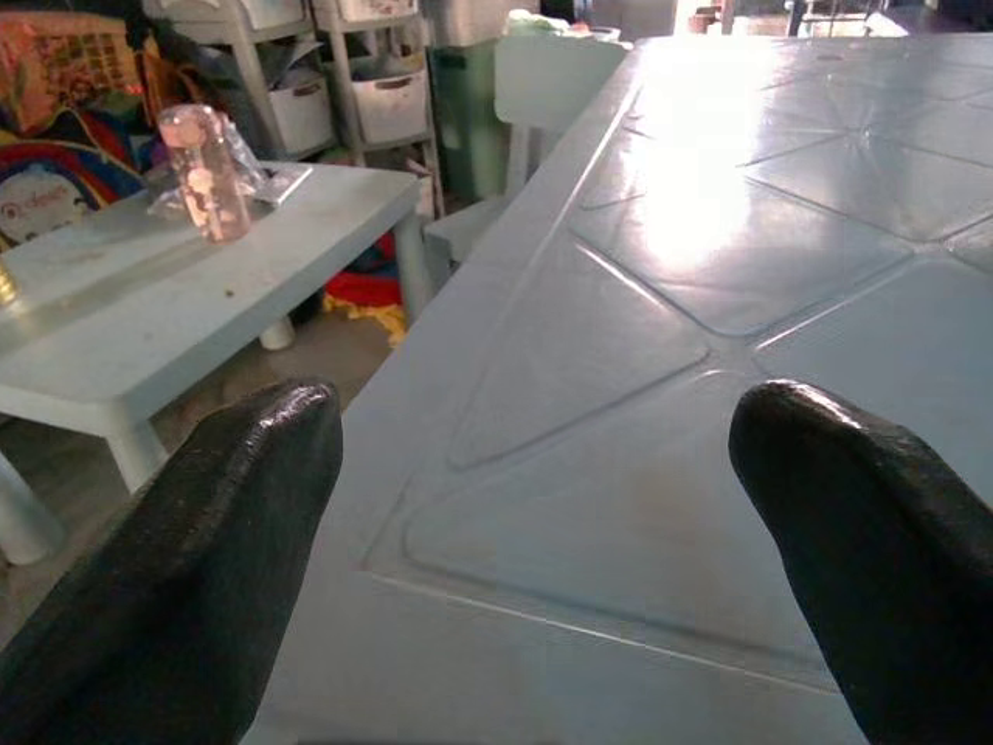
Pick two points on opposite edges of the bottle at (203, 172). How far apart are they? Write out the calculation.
Real size: about 8.1 cm
Opposite edges: (178, 181), (233, 163)
Size in the image = sqrt((233 - 178)^2 + (181 - 163)^2) = 58 px
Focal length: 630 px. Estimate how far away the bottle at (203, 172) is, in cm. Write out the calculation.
Distance = focal length * real size / size in the image = 630 * 8.1 / 58 = 88.0 cm
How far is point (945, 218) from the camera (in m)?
0.279
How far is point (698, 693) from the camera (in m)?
0.106
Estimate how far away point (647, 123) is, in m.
0.436
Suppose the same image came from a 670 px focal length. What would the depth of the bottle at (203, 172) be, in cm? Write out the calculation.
Distance = focal length * real size / size in the image = 670 * 8.1 / 58 = 93.6 cm
